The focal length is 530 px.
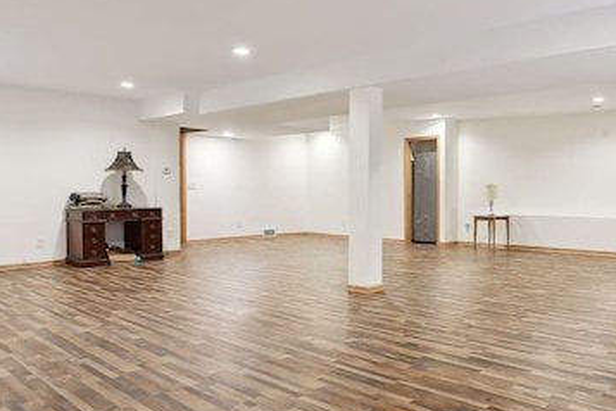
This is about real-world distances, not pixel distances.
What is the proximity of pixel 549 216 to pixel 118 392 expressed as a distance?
815cm

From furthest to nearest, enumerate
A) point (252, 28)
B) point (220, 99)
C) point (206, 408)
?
point (220, 99), point (252, 28), point (206, 408)

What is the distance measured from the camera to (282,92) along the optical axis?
6.80 meters

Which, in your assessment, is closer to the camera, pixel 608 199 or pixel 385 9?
pixel 385 9

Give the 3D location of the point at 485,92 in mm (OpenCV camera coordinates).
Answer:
(2013, -1277, 5727)

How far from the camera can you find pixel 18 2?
4.39 m

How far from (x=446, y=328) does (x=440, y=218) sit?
652 cm

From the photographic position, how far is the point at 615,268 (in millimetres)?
7078

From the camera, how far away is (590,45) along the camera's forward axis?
12.7 ft

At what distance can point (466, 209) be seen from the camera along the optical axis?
10449 mm

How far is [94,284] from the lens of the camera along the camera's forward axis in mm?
6875

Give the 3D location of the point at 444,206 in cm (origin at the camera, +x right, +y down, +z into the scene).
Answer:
(279, 1, 1048)

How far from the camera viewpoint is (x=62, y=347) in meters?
4.12

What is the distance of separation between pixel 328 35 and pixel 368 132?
1.21 metres

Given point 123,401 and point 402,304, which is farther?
point 402,304

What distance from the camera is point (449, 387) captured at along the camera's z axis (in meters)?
2.98

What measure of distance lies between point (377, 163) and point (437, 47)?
147 centimetres

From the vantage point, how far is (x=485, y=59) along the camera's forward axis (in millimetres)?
4524

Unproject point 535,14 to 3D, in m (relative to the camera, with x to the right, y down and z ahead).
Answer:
(1.84, -1.54, 4.03)

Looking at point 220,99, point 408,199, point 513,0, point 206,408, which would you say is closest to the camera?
point 206,408

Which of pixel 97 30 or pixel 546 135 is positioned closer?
pixel 97 30

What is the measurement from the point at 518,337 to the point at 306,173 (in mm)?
9813

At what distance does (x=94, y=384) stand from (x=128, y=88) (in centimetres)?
574
